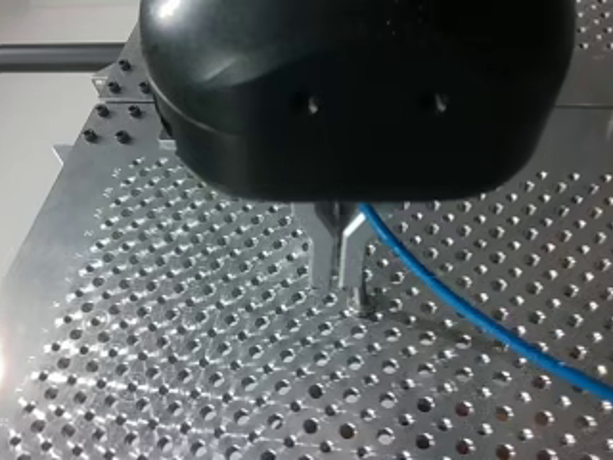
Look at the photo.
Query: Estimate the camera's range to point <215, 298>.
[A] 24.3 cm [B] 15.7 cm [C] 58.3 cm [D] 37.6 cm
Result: [D]
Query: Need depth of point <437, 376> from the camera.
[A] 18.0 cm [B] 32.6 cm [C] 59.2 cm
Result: [B]
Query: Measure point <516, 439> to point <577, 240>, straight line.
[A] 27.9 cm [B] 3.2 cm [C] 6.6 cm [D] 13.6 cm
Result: [D]
